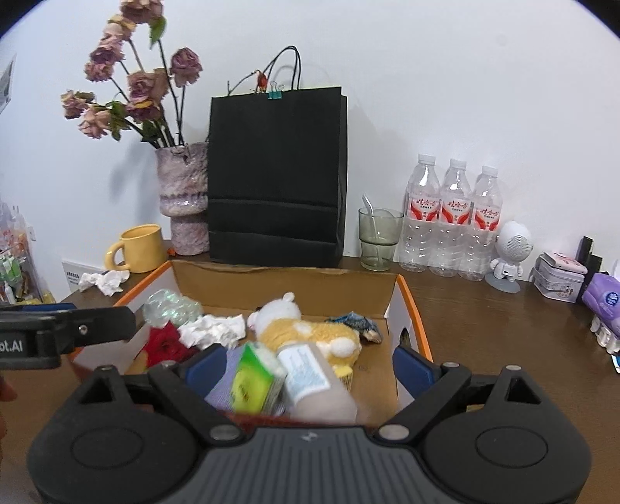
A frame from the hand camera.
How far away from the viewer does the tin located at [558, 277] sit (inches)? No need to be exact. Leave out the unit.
17

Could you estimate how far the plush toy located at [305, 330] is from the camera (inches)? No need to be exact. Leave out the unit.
11

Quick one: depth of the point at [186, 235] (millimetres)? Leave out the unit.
574

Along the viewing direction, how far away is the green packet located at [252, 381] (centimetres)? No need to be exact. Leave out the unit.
22

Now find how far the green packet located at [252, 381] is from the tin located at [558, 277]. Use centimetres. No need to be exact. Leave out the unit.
60

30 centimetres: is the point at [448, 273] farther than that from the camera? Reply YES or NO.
YES.

